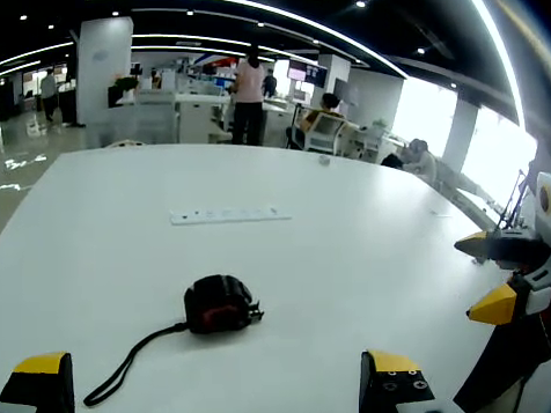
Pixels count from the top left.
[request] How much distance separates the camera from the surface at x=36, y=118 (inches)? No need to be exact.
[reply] about 134 in
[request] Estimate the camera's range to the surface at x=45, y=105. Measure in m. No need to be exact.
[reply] about 3.48 m
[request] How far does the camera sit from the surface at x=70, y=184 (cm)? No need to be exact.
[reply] about 54 cm
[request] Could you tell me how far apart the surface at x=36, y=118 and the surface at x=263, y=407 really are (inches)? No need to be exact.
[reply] about 265 in
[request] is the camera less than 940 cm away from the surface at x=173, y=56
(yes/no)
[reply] yes
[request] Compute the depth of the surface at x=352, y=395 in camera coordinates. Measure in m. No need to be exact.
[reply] about 0.26 m
